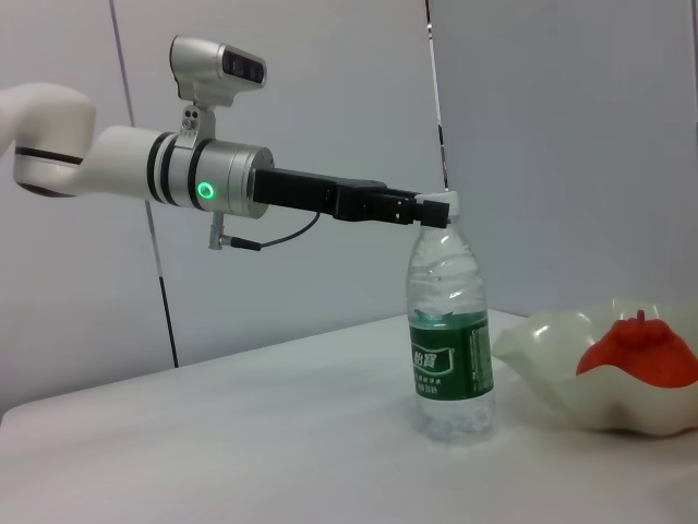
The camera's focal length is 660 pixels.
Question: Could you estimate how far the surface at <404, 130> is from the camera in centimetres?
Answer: 90.7

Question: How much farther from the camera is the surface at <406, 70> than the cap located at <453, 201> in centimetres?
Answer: 42.6

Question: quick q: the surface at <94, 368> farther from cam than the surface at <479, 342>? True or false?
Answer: true

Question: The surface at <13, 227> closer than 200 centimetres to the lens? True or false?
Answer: true

